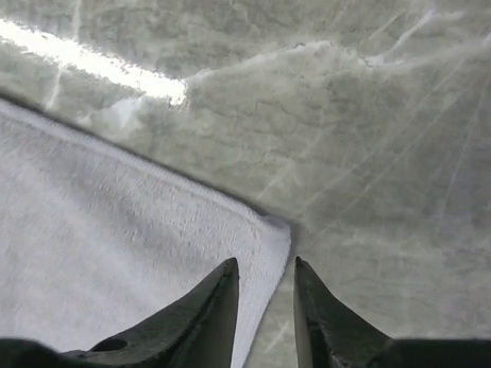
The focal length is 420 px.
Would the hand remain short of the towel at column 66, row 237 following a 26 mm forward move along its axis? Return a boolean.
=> true
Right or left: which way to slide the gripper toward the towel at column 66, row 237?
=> left
